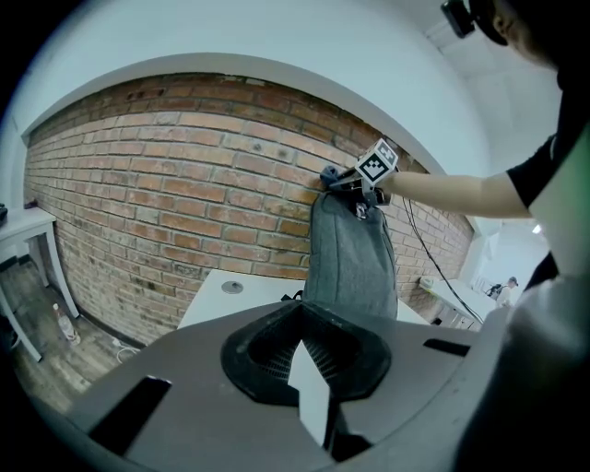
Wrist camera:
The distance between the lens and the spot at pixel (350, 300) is 0.268 m.
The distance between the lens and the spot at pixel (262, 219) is 0.457 m.
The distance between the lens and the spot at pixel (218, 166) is 0.382 m.
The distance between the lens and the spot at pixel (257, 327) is 0.067 m.
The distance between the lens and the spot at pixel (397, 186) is 0.294 m.
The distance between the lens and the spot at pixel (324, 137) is 0.434 m.
